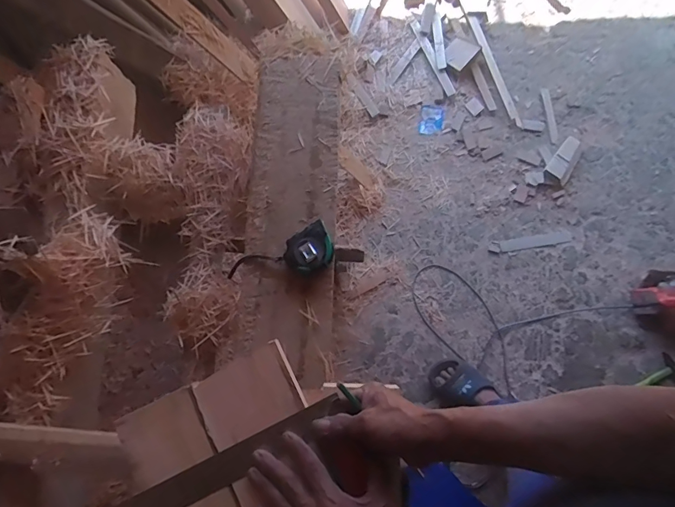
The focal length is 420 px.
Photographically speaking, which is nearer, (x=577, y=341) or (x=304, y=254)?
(x=304, y=254)

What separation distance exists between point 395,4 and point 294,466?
1515 millimetres

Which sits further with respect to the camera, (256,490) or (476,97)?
(476,97)

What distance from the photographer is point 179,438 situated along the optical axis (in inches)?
19.40

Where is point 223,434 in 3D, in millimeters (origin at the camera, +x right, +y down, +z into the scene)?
(-132, 210, 491)

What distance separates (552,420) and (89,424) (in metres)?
0.706

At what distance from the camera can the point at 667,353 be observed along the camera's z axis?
4.090 ft

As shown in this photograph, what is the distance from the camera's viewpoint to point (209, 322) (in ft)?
2.280

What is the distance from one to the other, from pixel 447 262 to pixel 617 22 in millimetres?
1001

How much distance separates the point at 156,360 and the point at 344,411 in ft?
3.008

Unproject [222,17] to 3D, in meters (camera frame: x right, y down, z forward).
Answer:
(-0.332, -0.678, 1.214)

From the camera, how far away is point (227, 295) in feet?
2.392

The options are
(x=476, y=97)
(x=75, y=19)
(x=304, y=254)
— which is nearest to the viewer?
(x=304, y=254)

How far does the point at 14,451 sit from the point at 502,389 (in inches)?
45.15

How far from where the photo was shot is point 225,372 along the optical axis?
0.502 metres

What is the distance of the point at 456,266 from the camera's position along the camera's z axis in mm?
1330

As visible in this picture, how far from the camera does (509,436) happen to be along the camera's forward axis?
411 mm

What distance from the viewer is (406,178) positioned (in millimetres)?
1380

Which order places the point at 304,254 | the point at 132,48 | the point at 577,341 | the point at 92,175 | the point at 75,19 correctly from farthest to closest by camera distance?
the point at 577,341 → the point at 132,48 → the point at 75,19 → the point at 92,175 → the point at 304,254

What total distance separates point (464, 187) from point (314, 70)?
2.680 feet

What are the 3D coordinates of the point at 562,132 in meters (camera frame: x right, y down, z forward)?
(0.753, -0.404, 1.415)

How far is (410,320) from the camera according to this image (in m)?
1.300

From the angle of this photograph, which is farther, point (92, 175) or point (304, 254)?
point (92, 175)
